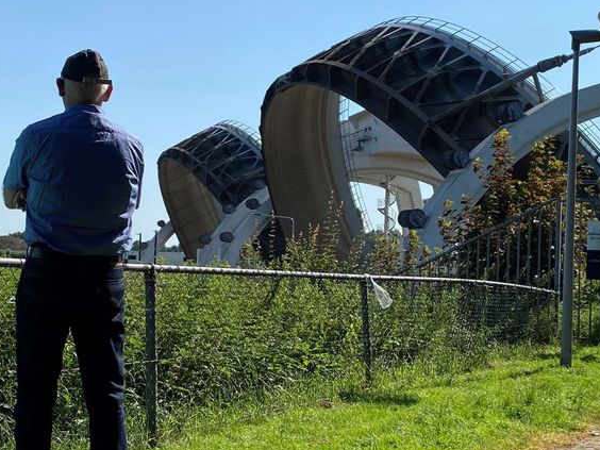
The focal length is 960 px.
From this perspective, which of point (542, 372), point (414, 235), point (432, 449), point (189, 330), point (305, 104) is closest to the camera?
point (432, 449)

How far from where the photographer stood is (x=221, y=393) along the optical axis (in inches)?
290

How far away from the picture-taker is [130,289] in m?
6.96

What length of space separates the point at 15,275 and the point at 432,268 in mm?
12385

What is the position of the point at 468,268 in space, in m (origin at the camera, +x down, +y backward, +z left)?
(0.77, -17.03, -2.99)

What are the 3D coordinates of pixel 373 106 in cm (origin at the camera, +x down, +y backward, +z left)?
(-497, -4057, -312)

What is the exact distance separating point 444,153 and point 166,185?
4313 centimetres

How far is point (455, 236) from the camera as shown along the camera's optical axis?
808 inches

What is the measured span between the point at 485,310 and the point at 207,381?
6.44m

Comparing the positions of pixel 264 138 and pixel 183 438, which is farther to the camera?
pixel 264 138

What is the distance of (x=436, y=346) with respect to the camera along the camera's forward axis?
1085cm

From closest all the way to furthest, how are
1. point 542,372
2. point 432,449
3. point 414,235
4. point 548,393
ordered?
point 432,449 < point 548,393 < point 542,372 < point 414,235

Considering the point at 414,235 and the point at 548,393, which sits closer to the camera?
the point at 548,393

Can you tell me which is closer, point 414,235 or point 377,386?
point 377,386

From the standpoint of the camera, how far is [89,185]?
412 cm

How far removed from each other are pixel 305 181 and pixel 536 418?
43359 millimetres

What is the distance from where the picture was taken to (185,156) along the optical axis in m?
72.4

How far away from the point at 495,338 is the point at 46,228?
1008 cm

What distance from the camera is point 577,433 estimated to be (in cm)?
747

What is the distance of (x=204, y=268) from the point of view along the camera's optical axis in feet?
22.4

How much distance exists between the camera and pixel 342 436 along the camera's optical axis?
20.8 feet

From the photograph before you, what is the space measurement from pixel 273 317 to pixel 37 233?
14.9 ft

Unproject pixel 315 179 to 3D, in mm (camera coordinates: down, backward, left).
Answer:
(-2399, -50513, -814)
